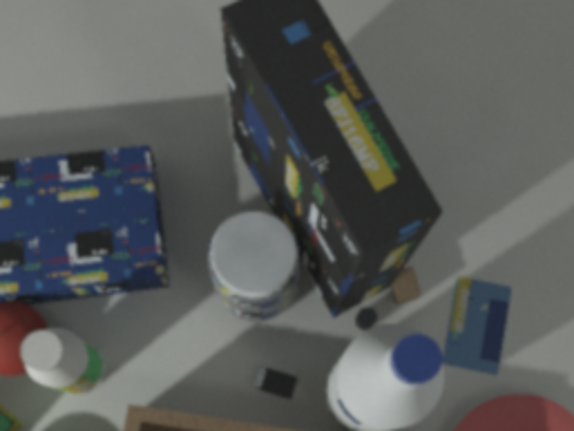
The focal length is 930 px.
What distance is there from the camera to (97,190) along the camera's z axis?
0.833 m

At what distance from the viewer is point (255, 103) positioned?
687mm

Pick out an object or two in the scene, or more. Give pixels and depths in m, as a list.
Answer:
- box [322,144]: 0.612 m
- jar [255,264]: 0.738 m
- bottle [385,380]: 0.601 m

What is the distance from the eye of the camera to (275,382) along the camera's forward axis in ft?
2.728

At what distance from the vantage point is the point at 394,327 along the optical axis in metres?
0.660

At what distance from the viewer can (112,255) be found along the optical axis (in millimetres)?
818

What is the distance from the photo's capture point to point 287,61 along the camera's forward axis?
2.055 ft
